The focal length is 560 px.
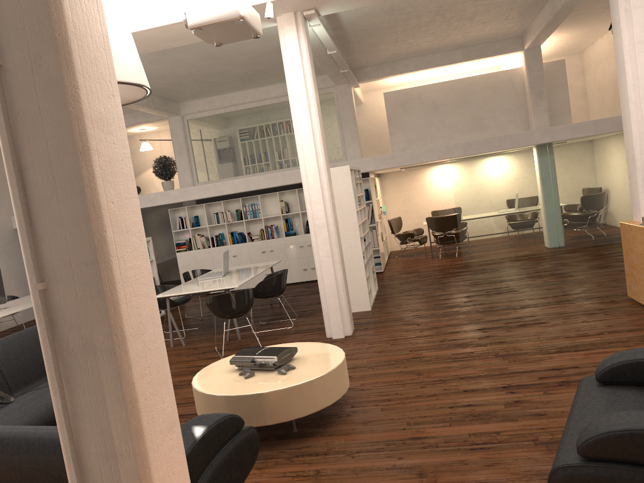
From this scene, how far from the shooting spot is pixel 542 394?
5.46 m

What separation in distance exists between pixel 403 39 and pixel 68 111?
36.4 feet

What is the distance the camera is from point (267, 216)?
1519 centimetres

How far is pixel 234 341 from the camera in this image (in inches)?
379

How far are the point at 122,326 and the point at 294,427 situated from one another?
346 centimetres

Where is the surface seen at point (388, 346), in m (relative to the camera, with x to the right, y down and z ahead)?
(0.94, 1.48, 7.86)

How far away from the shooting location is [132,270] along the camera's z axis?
2.53 metres

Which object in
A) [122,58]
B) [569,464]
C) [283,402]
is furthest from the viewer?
[122,58]

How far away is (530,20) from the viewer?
12.3 meters

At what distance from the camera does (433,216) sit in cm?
1771

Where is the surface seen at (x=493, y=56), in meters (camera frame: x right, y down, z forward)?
(4.29, -4.64, 13.97)

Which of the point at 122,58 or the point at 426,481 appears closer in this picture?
the point at 426,481

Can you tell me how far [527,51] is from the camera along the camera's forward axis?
13.8 metres

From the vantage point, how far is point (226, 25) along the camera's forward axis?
17.5 ft

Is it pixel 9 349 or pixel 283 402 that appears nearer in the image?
pixel 283 402

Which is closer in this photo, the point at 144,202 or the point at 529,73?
the point at 529,73

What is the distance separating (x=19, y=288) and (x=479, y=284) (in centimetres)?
1242

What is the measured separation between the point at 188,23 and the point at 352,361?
15.0 feet

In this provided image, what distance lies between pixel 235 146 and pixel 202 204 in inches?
73.3

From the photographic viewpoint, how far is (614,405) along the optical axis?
12.0 ft

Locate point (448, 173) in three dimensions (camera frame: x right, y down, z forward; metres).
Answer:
(4.14, -2.23, 18.23)

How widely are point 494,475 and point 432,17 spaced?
30.1 ft

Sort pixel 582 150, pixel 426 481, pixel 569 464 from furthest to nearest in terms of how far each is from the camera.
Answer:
pixel 582 150 → pixel 426 481 → pixel 569 464
